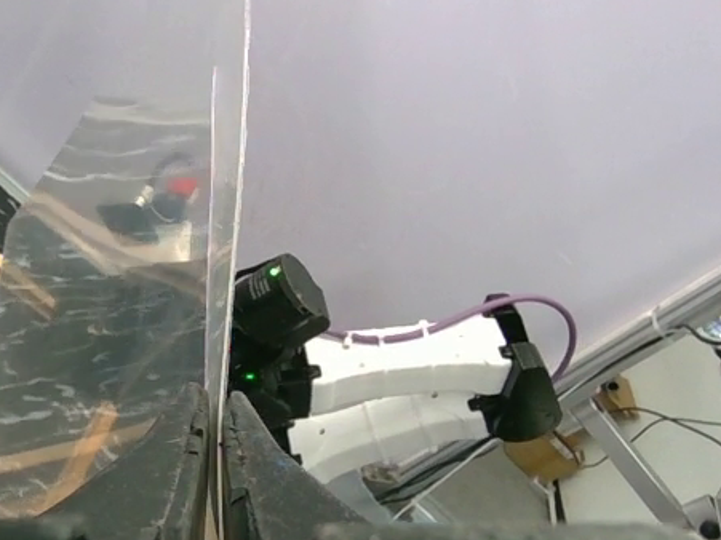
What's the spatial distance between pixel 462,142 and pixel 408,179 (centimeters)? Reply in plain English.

Measured point to point, pixel 462,142 and pixel 408,179 are 8 cm apart.

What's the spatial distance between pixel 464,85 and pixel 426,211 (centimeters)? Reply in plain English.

Measured point to point, pixel 464,85 and pixel 426,211 are 16 cm apart.

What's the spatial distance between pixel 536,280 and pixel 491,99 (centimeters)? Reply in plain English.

Measured point to point, pixel 536,280 and pixel 491,99 are 24 cm apart.

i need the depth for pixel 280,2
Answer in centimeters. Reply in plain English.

The distance between the lens and pixel 280,2 is 81 cm.

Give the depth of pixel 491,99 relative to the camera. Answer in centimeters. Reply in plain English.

In camera coordinates, pixel 491,99 has a depth of 84 cm.

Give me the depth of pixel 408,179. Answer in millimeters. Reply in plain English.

From the lens, pixel 408,179 is about 888 mm away.

